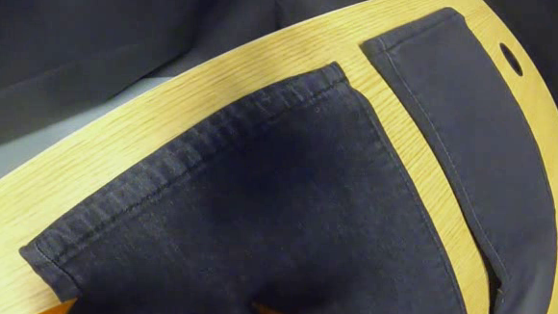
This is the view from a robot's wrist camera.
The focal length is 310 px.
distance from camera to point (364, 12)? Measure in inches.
9 in.
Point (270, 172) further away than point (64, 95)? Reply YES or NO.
NO.
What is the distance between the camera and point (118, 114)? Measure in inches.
6 in.
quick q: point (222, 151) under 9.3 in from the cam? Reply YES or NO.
YES.
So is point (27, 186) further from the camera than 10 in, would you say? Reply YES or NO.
NO.
